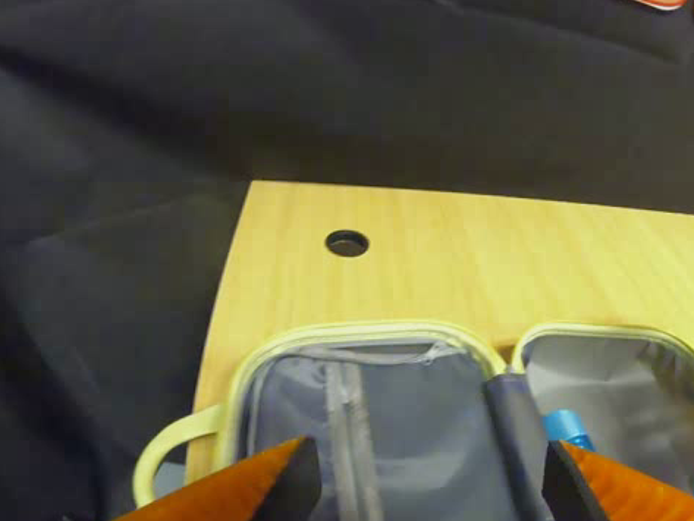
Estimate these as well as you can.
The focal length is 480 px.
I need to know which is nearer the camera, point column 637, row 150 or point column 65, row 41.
point column 65, row 41

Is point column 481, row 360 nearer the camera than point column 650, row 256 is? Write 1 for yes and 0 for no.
1

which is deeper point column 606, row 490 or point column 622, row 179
point column 622, row 179

